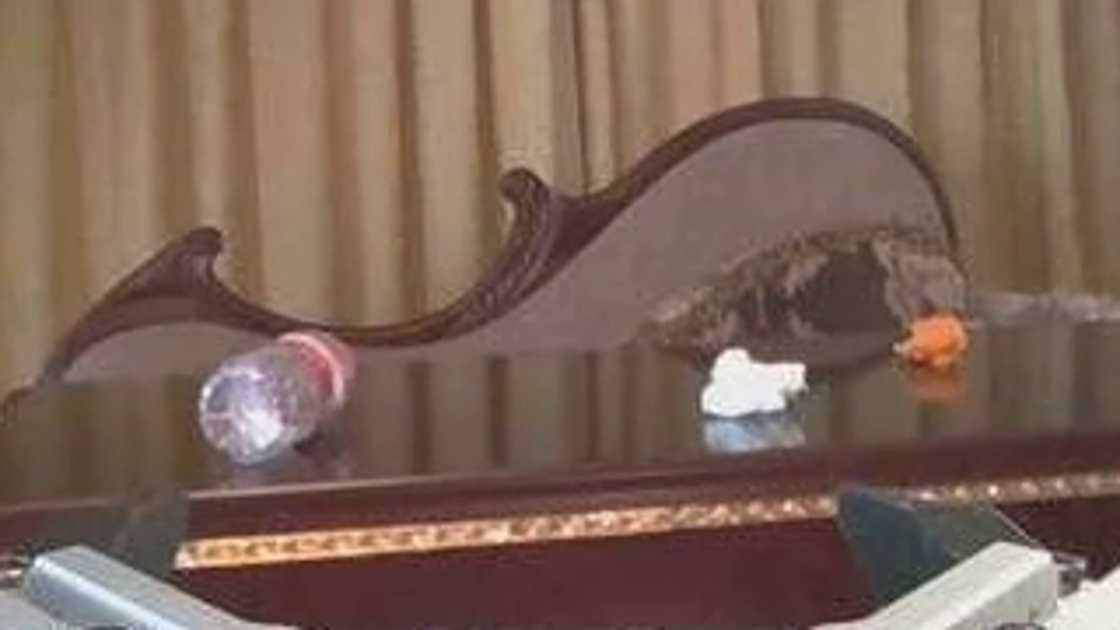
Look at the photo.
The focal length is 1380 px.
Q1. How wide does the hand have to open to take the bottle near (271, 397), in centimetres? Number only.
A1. 6.6

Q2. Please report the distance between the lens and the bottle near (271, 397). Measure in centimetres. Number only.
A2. 85.1

